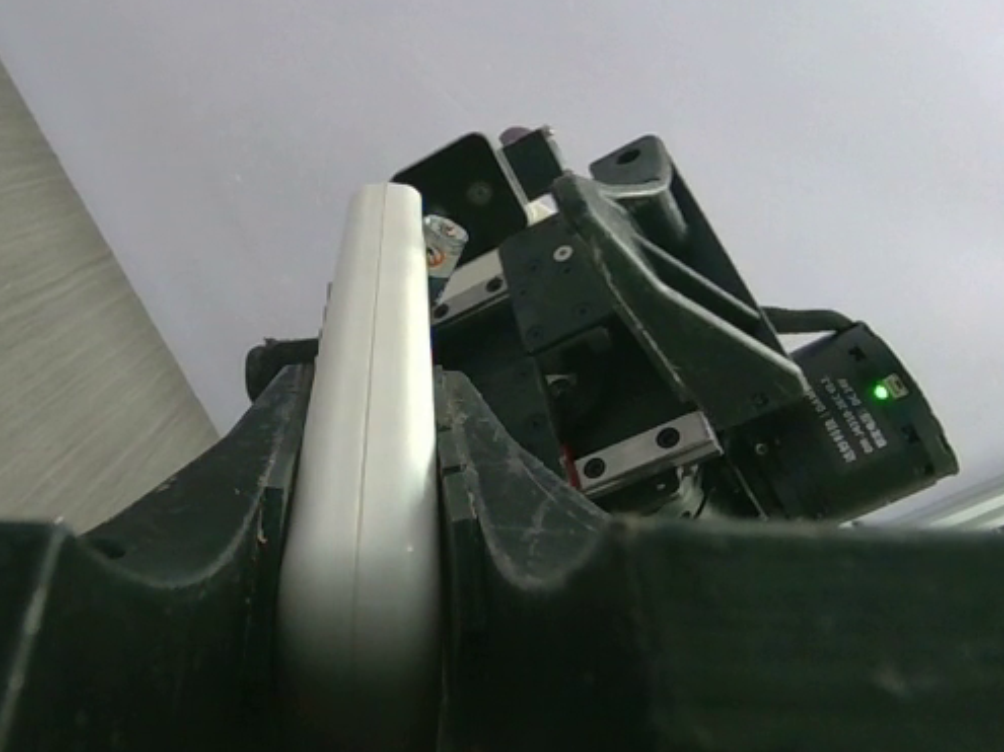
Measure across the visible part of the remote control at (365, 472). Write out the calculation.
Real span ≈ 1.6 cm
Opposite edges: (297, 472), (435, 472)
Span in the image = 435 - 297 = 138 px
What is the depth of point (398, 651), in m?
0.084
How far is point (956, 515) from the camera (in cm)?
80.7
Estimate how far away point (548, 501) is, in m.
0.087
